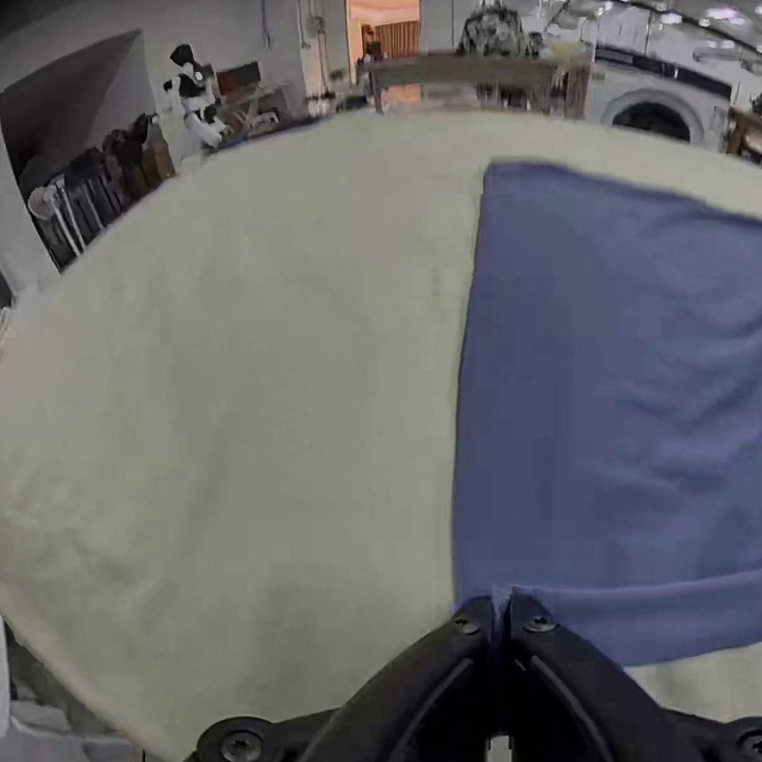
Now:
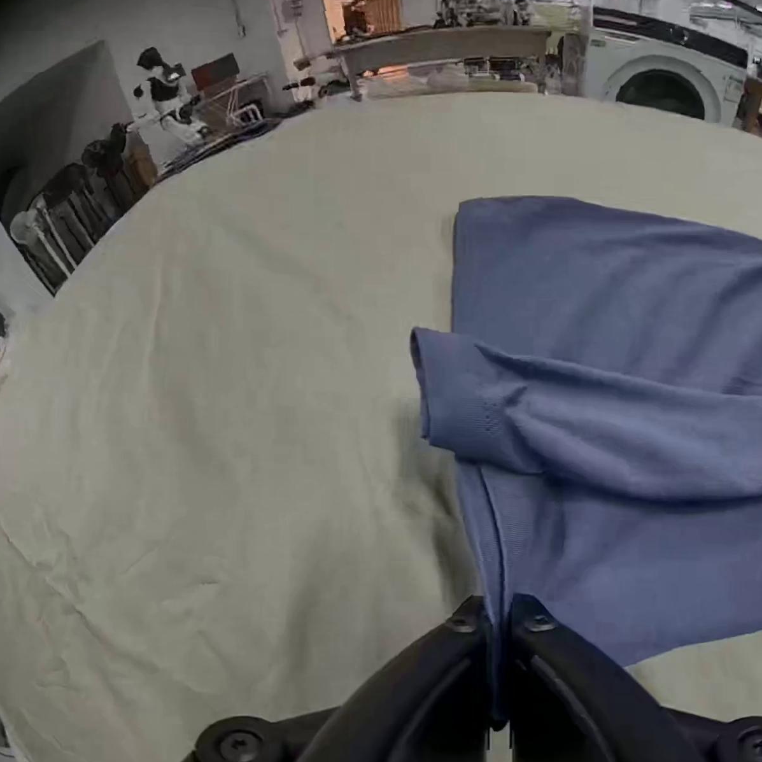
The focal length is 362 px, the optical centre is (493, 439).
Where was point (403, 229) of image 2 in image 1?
[444, 176]
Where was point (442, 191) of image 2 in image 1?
[469, 161]
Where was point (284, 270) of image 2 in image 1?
[357, 190]
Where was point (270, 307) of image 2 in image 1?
[350, 205]
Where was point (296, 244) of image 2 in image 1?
[364, 179]
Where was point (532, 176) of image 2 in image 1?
[534, 158]
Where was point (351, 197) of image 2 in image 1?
[402, 160]
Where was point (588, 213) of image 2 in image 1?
[571, 173]
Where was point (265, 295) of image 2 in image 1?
[345, 200]
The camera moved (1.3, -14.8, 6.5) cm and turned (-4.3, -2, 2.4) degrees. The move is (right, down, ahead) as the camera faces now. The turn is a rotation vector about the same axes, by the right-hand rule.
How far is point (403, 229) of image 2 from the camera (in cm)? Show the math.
Same point in image 1: (444, 176)
Lens distortion: too large to triangulate
Depth ≈ 23.7 cm
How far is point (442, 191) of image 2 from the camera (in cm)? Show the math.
Same point in image 1: (469, 161)
Lens distortion: too large to triangulate
Depth ≈ 26.8 cm
